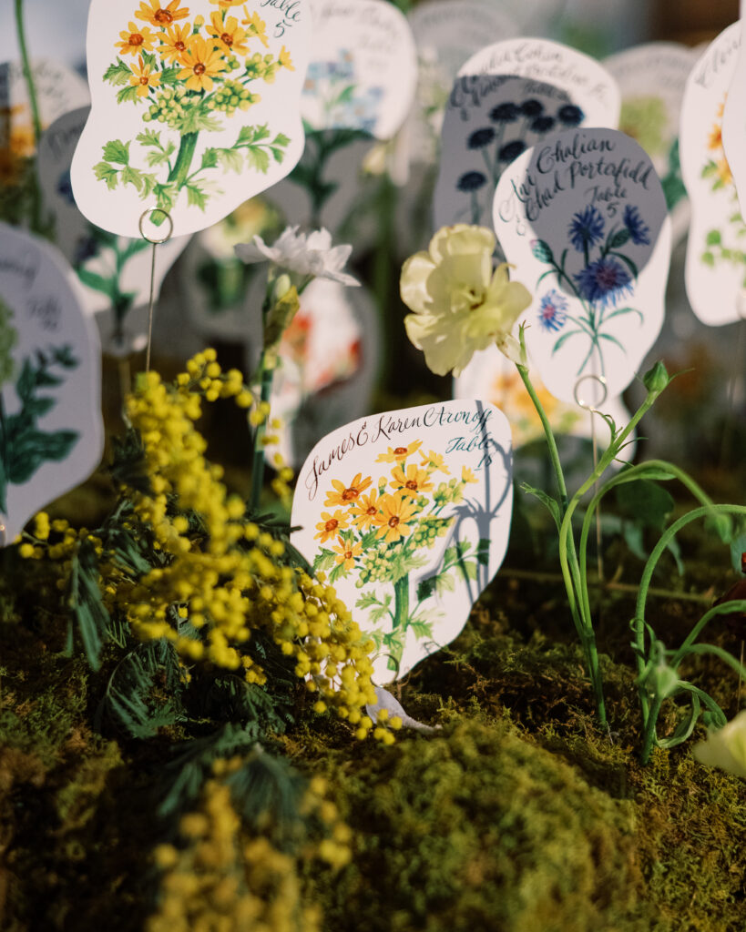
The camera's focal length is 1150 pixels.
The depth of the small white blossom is 42.1 cm.
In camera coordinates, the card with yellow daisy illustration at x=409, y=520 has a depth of 40.9 cm.
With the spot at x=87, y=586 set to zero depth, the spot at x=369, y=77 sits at 22.9 cm.
